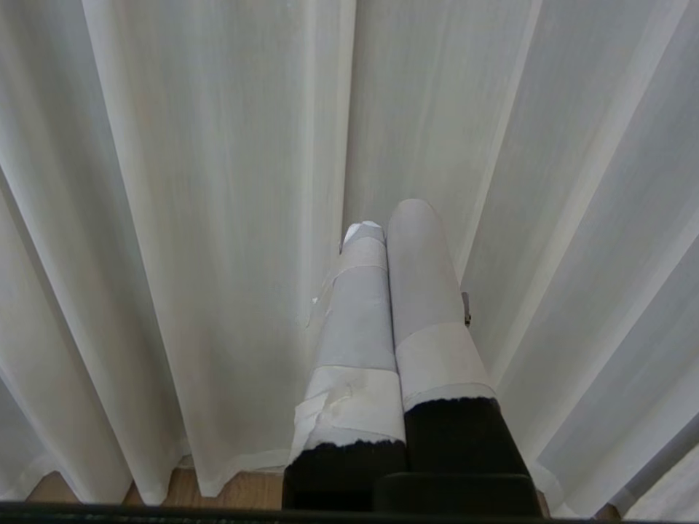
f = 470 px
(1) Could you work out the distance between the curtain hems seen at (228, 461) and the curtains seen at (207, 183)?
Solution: About 675mm.
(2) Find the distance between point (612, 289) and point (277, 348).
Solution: My estimate is 512mm.
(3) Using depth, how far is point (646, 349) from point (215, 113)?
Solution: Close to 716mm.
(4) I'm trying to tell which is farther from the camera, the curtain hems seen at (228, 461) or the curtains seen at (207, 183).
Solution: The curtain hems, by depth.
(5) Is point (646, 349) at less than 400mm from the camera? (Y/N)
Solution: N.
